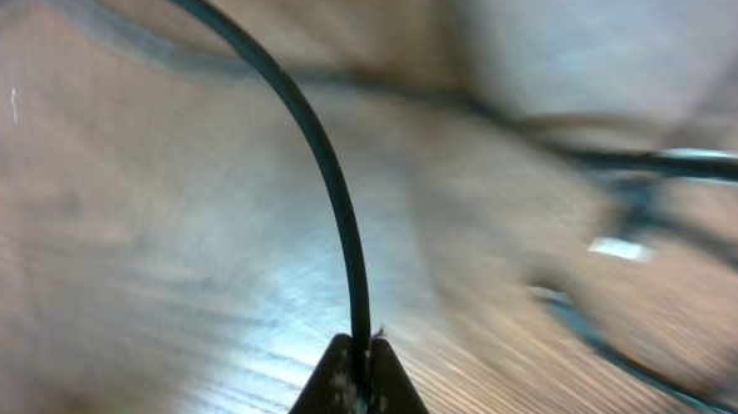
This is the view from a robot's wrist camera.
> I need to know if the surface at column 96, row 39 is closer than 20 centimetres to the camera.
Yes.
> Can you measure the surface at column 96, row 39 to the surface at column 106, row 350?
It's about 141 millimetres.
